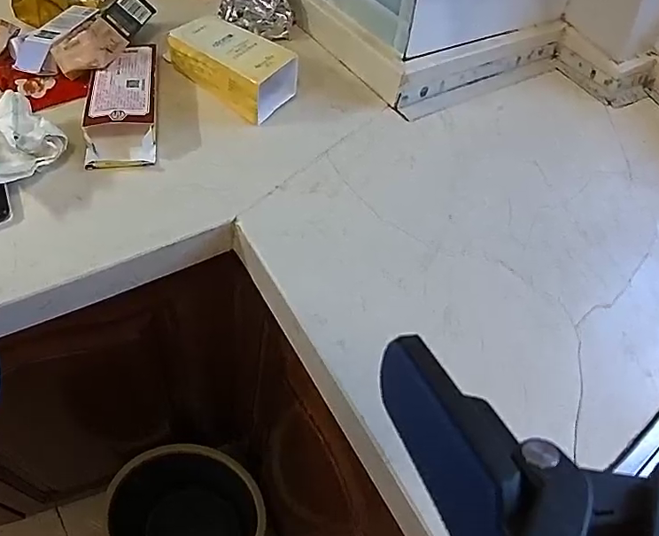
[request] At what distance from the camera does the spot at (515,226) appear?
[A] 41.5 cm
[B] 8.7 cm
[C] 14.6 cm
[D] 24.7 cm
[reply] A
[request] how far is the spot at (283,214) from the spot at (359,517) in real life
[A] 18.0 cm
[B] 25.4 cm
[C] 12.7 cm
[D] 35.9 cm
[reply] B
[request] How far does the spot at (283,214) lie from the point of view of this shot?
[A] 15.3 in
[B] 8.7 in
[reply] A
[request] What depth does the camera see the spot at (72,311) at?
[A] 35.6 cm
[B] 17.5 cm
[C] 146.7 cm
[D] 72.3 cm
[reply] A
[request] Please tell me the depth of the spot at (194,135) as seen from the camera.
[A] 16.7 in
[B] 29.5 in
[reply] A
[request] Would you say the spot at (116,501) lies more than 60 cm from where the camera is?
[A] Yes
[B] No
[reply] A
